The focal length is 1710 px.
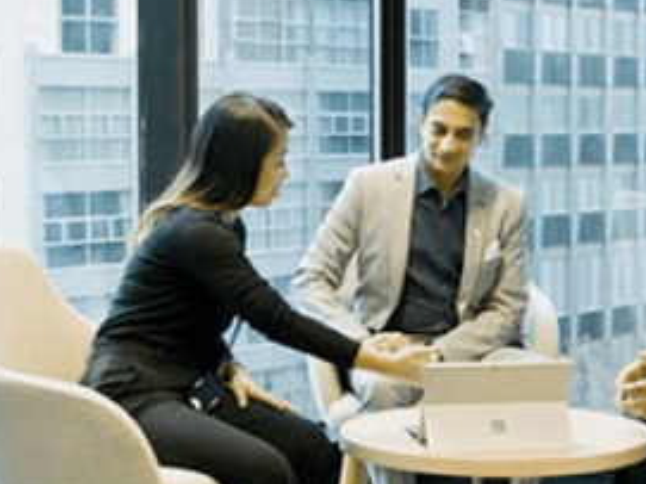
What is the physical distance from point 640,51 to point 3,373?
7.06 feet

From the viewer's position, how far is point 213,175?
11.8ft

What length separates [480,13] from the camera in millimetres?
4956

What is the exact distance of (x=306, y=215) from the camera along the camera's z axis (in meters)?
4.83

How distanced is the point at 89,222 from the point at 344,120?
100 cm

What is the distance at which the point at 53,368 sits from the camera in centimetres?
375

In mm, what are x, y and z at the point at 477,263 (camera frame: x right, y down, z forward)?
(383, 53, 4212)

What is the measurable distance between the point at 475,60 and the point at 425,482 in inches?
49.1

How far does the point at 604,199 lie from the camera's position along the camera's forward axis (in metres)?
4.76

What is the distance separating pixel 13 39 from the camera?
4.07 metres

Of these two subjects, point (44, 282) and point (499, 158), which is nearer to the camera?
point (44, 282)

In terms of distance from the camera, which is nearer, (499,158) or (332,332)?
(332,332)

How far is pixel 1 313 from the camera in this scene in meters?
3.64

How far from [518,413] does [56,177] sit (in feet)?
4.72

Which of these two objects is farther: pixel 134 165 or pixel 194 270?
pixel 134 165

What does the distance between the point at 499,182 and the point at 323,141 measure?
75 centimetres

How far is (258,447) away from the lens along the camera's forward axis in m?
3.43

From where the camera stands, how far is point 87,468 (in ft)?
10.7

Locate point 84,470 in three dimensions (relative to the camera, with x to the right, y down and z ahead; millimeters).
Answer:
(-455, 437, 3275)

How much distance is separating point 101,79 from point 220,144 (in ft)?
2.56

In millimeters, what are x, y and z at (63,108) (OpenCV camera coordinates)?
(-634, -326, 4183)
